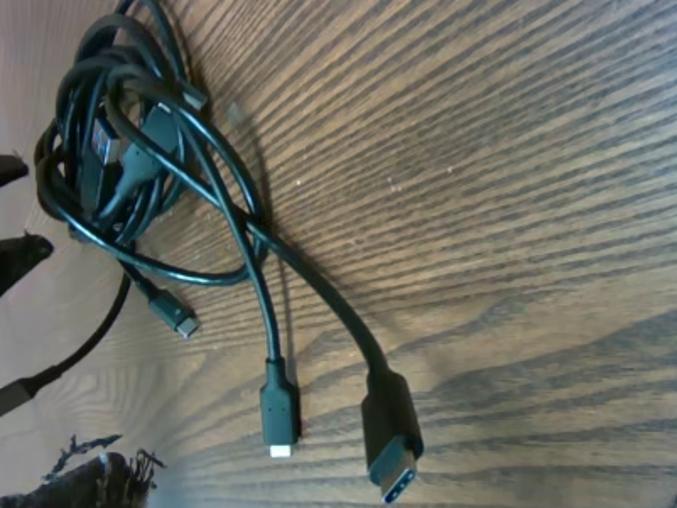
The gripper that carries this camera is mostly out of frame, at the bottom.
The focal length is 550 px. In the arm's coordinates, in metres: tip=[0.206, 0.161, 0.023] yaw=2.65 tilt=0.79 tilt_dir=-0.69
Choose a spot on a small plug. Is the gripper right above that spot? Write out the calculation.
Small plug: at (279, 395)
Where the gripper would land: (533, 409)
Gap right in the image ~ -0.099 m
Gap up in the image ~ -0.033 m, after correcting for the viewing angle (in raw pixels, the point is above the landing spot)
Image right, in the arm's axes = (cos(yaw), sin(yaw)) = (cos(2.65), sin(2.65)) = (-0.882, 0.472)
Image up, in the arm's axes = (-sin(yaw), cos(yaw)) = (-0.472, -0.882)
Move = gap right * image right + gap up * image up = -0.099 * (-0.882, 0.472) + (-0.033) * (-0.472, -0.882) = (0.103, -0.018) m
New position = tip + move = (0.206, 0.161) + (0.103, -0.018) = (0.309, 0.143) m
Distance to move = sqrt(0.103**2 + (-0.018)**2) = 0.105 m
Lined up (within 0.02 m)? 0.105 >= 0.02, so no
